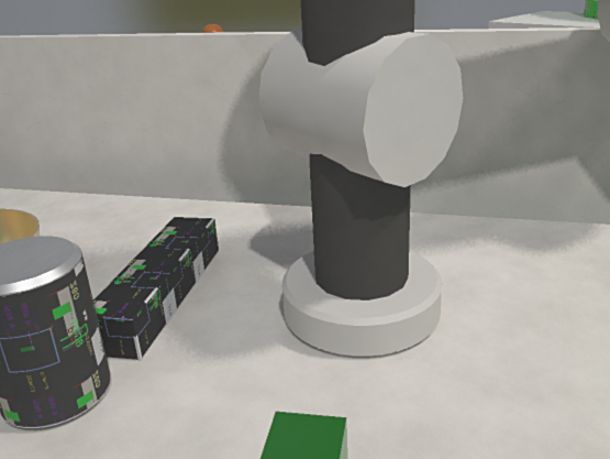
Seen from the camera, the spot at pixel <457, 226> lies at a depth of 63.9 cm.
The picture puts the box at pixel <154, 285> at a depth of 48.1 cm.
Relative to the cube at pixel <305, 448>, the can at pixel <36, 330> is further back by 5.0 cm.
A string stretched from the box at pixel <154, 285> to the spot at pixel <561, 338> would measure 32.6 cm.
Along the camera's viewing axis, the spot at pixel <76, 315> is 37.9 cm out.
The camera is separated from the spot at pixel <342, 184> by 41.2 cm.
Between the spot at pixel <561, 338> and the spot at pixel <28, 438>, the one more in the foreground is the spot at pixel <28, 438>.
